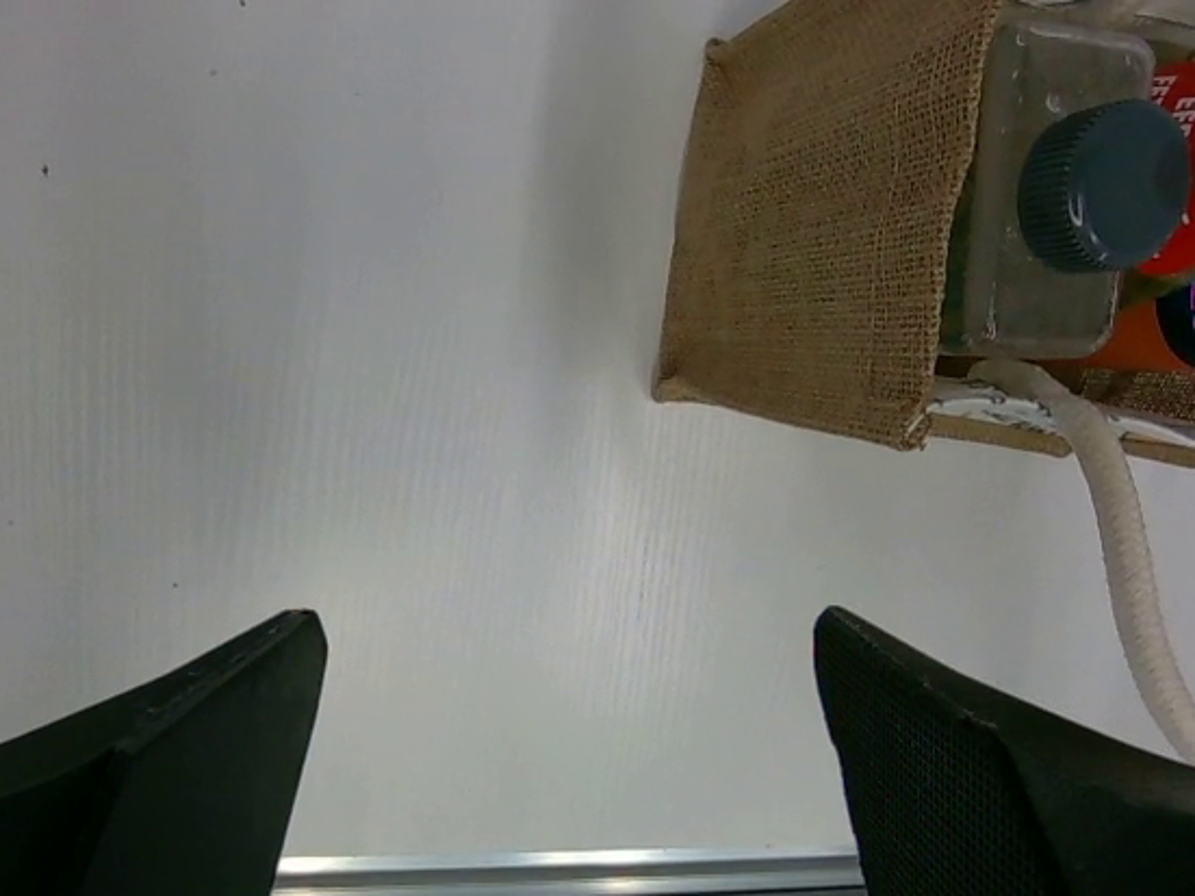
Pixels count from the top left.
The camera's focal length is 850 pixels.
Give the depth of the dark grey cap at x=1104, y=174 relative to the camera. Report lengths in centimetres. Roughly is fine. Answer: 18 cm.
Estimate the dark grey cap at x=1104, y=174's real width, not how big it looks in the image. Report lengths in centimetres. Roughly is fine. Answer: 4 cm.
